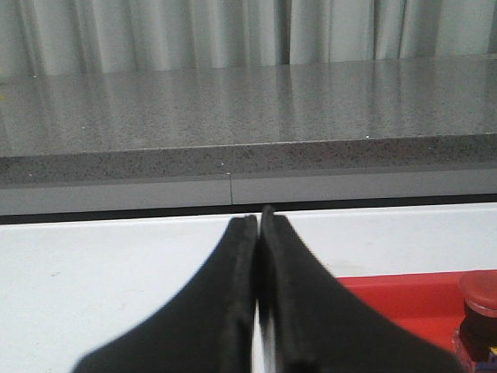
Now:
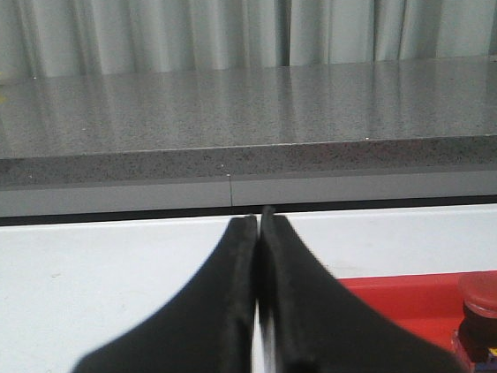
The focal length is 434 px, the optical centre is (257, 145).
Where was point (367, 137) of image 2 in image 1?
[368, 135]
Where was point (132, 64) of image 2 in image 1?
[132, 63]
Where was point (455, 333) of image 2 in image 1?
[456, 332]
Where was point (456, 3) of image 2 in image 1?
[457, 1]
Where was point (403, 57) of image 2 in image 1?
[403, 55]
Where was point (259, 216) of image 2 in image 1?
[259, 215]
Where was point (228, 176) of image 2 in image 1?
[228, 174]
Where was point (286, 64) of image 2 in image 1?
[286, 63]
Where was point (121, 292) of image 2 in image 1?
[121, 290]
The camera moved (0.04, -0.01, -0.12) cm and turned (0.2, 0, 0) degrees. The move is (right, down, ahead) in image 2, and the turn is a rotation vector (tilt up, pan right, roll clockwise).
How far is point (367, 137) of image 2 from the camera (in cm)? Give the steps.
Match in image 1: (368, 135)
Lens distortion: small
Without the rotation = (368, 135) rotated by (-0.2, 0, 0) degrees = (368, 137)
Disparity in x = 368 - 367 = 1 px, too small to triangulate
Depth by eye ≈ 54.7 cm
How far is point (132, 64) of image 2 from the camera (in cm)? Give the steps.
Match in image 1: (132, 63)
Lens distortion: small
Without the rotation = (132, 63) rotated by (-0.2, 0, 0) degrees = (132, 65)
Disparity in y = 65 - 64 = 1 px, too small to triangulate
Depth by eye ≈ 114.6 cm
